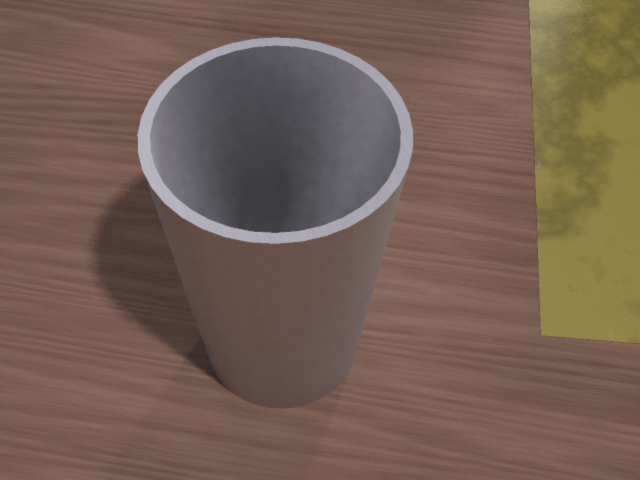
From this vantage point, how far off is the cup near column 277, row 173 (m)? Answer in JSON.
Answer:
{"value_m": 0.319}
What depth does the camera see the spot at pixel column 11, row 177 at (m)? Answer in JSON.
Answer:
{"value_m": 0.384}
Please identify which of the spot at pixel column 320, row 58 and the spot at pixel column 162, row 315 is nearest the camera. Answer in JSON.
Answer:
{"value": "spot at pixel column 320, row 58"}
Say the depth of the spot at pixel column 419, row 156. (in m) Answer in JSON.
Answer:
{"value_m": 0.392}
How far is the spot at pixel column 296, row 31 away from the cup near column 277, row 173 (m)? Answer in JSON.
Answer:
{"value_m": 0.128}
